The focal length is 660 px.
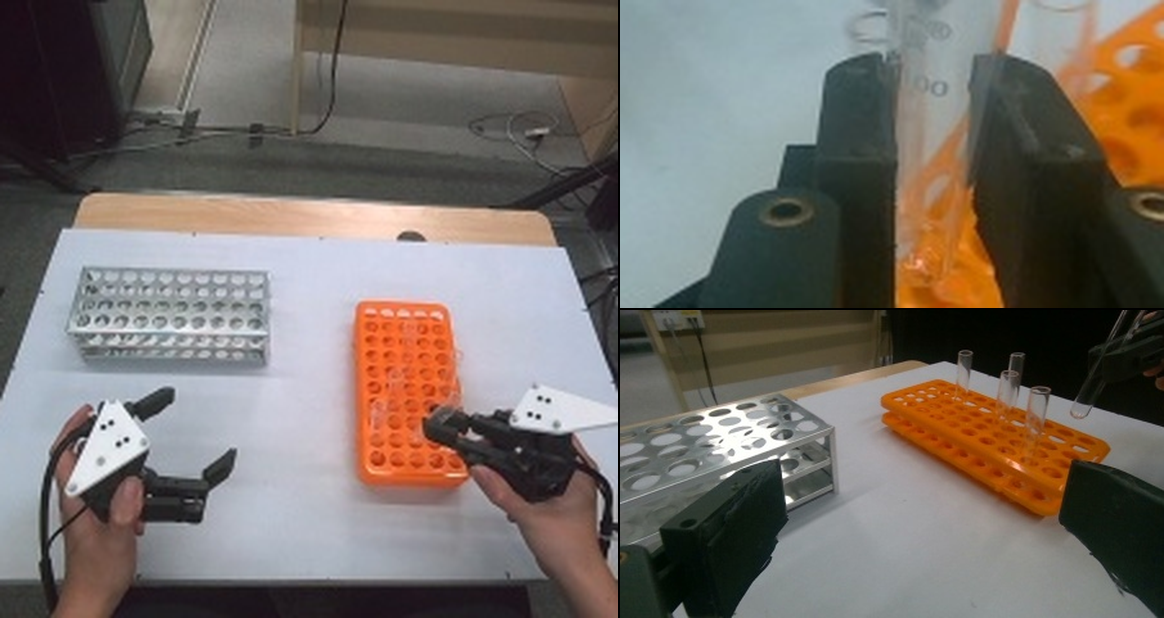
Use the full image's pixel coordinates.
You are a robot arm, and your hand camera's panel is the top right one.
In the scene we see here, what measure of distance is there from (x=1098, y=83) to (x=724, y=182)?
0.511ft

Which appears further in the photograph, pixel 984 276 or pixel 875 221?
pixel 984 276

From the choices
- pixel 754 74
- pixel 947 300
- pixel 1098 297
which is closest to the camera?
pixel 1098 297

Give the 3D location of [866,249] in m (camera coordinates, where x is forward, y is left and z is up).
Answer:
(0.081, 0.003, -0.011)

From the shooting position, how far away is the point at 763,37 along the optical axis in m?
0.342

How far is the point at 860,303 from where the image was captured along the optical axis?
0.083 metres

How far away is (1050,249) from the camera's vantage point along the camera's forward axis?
0.267 feet

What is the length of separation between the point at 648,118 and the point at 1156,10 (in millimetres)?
228

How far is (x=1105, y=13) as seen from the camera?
32.7cm

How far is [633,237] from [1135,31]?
210mm

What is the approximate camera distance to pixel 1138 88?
0.725 ft

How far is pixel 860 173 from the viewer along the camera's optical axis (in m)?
0.077

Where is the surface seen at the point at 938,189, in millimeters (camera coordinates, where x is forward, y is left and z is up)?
(96, -7, -5)

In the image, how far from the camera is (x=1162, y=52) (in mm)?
232

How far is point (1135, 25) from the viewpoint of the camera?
0.243 m

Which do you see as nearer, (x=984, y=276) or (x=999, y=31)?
(x=999, y=31)

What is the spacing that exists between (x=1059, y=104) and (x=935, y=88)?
0.018 metres
